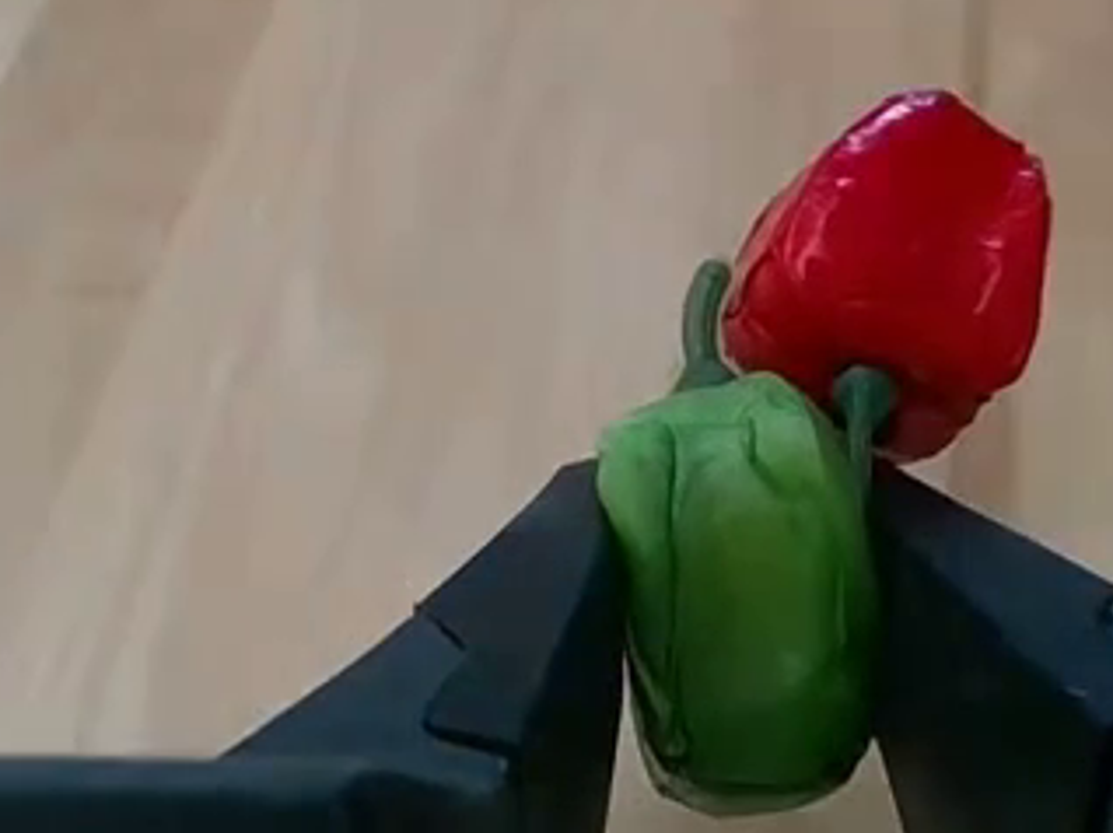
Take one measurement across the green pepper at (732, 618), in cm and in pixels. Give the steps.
Real size ≈ 3.5 cm
Endpoints: (720, 814), (748, 377)
Size in the image = √((748 − 720)² + (814 − 377)²) = 438 px
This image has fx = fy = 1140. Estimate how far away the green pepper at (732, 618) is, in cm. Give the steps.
Distance = focal length × real size / size in the image = 1140 × 3.5 / 438 = 9.1 cm
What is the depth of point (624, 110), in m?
0.214
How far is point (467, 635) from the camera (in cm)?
7.0
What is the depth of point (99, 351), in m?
0.192
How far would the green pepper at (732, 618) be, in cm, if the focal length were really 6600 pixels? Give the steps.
Distance = focal length × real size / size in the image = 6600 × 3.5 / 438 = 52.7 cm
